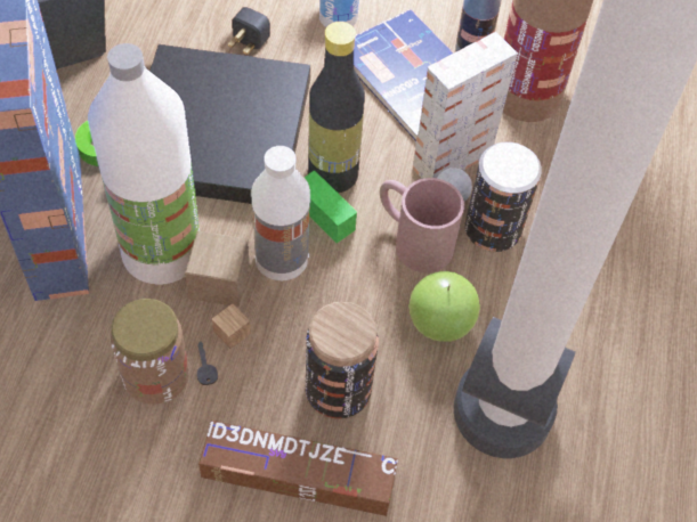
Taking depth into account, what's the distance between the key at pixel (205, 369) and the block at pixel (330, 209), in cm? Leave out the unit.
22.6
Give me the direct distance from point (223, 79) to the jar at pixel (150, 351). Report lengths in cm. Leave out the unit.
41.9
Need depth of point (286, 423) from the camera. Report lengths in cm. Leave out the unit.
109.8
